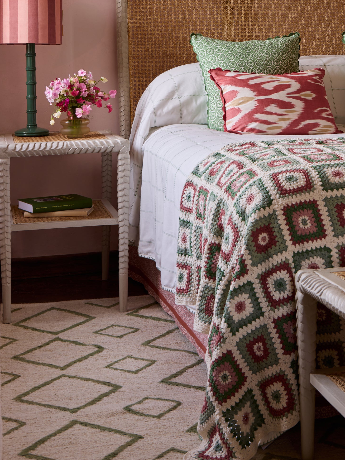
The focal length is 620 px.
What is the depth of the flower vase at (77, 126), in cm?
257.8
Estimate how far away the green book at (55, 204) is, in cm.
251.4
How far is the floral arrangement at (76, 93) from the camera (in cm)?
255.1
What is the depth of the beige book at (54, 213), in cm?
251.0
